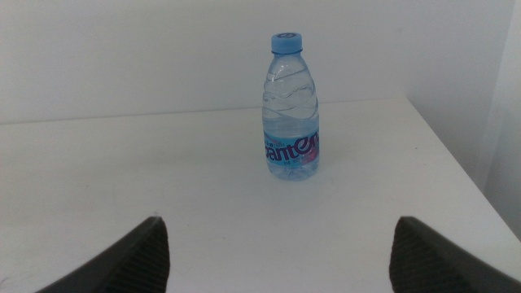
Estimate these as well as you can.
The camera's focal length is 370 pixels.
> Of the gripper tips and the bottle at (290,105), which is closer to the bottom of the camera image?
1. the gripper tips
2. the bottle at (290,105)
1. the gripper tips
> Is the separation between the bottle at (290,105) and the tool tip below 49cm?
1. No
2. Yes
2. Yes
